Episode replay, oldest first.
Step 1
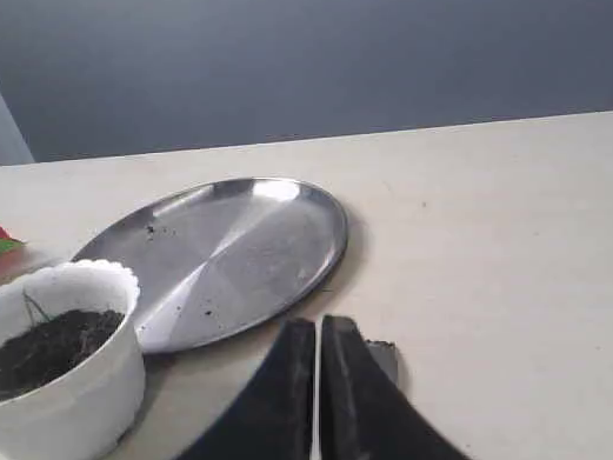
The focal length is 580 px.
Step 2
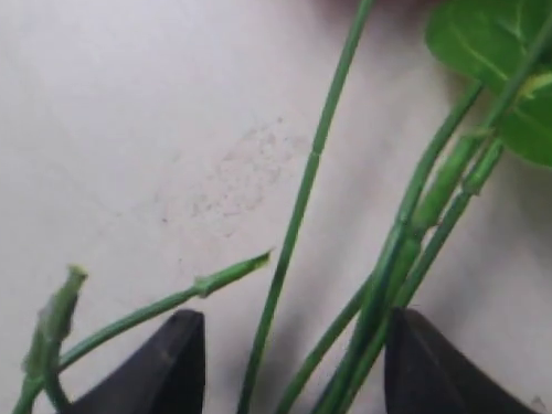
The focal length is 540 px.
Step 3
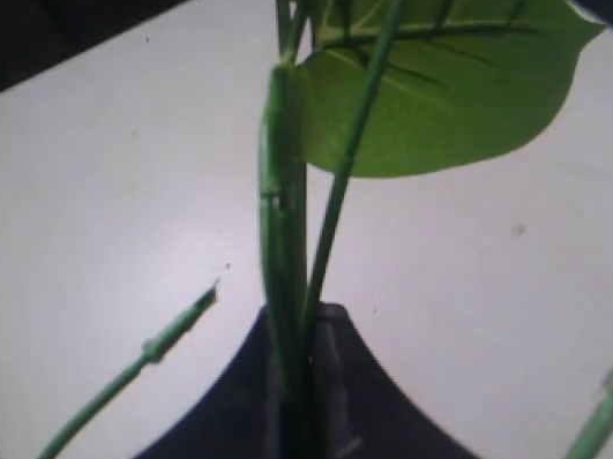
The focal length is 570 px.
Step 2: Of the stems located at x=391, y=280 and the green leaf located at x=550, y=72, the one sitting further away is the stems.
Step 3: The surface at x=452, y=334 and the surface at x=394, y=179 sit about 0.129 m from each other.
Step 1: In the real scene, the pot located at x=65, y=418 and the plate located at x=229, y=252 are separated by 0.222 m, point to point.
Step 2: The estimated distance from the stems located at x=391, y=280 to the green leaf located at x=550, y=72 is 0.062 m.
